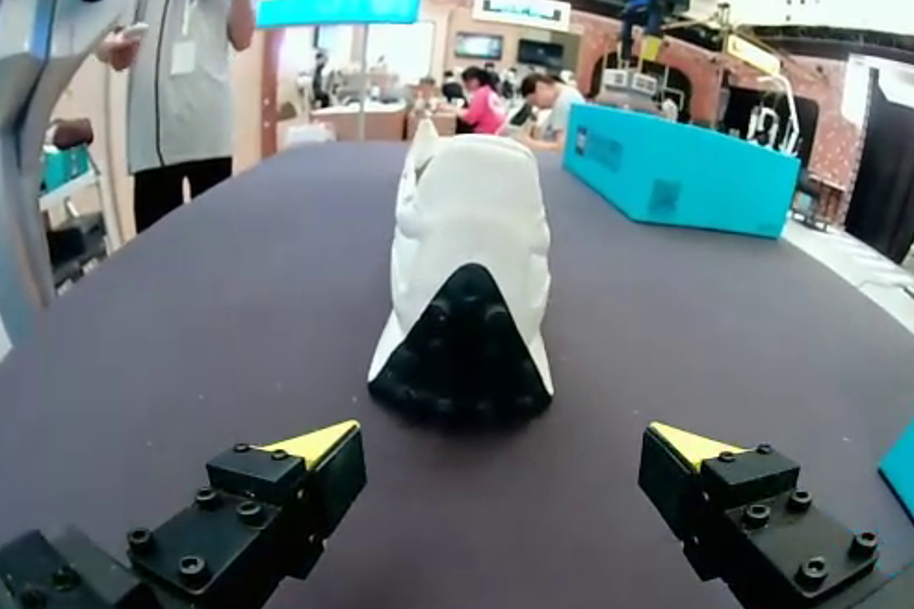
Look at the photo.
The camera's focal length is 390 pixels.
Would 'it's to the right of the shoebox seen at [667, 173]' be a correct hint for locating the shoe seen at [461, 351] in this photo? no
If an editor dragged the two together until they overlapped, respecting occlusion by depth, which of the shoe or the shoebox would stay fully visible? the shoe
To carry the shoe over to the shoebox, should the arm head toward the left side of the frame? no
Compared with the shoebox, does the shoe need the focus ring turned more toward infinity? no
